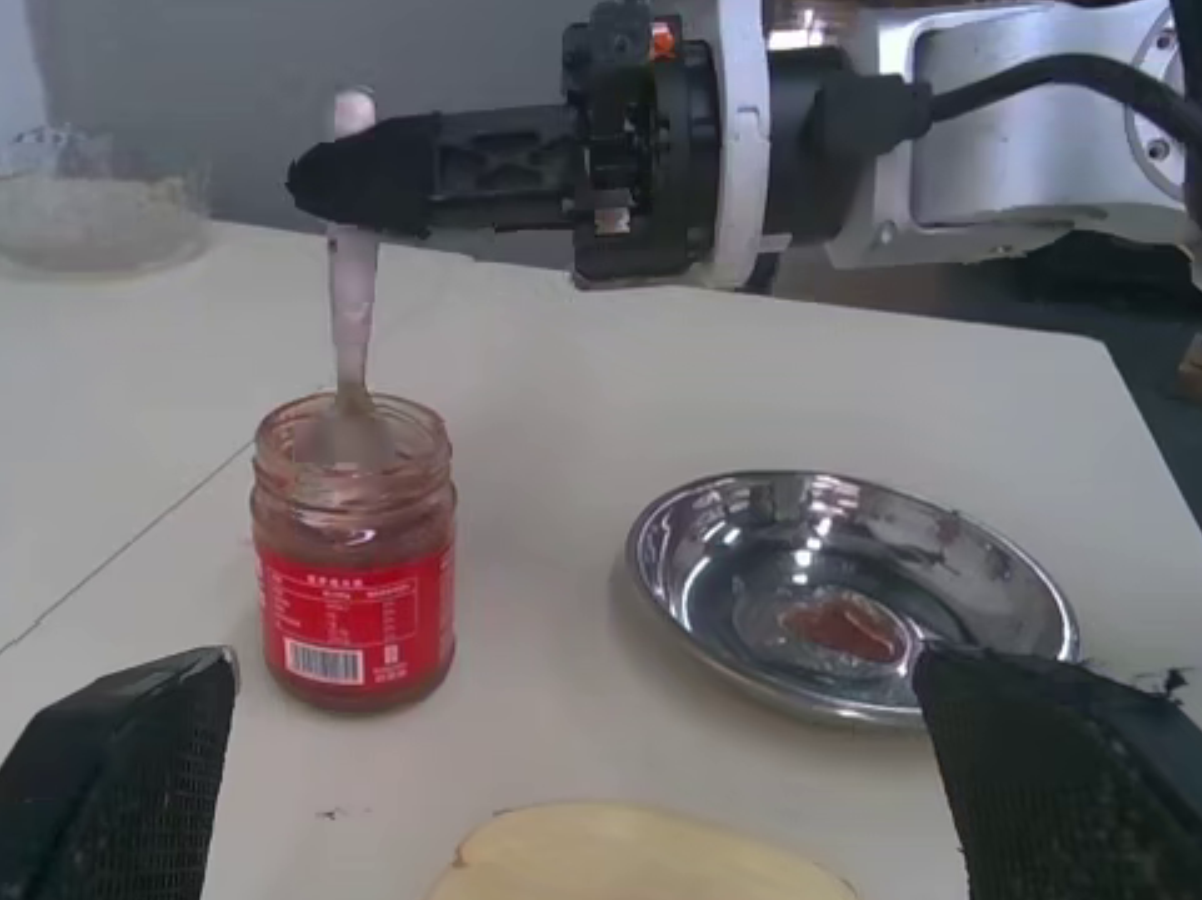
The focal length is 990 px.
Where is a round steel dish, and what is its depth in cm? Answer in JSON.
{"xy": [808, 583], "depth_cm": 34.3}
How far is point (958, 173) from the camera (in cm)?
22.0
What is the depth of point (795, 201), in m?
0.22
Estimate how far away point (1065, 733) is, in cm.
7.4
